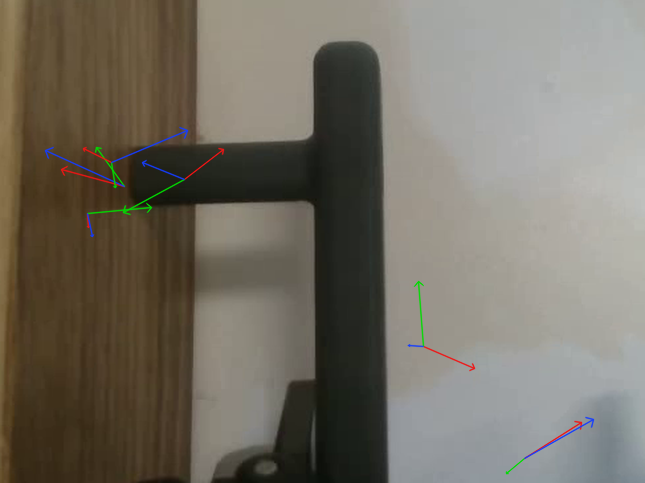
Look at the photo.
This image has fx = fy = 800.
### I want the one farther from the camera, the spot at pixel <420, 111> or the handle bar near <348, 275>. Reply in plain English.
The spot at pixel <420, 111> is the more distant one.

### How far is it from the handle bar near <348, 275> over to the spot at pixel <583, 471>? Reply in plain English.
I get 11.1 cm.

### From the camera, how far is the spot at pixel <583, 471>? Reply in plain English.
The camera is 21.9 cm from the spot at pixel <583, 471>.

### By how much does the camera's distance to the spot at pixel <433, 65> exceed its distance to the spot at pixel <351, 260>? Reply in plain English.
It's 9.1 cm farther away.

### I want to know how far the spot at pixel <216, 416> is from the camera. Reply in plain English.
The depth is 23.5 cm.

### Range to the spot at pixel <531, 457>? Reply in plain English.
I'd estimate 22.2 cm.

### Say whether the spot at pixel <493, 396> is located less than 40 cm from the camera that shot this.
yes

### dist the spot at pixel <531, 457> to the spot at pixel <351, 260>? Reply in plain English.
My estimate is 10.4 cm.

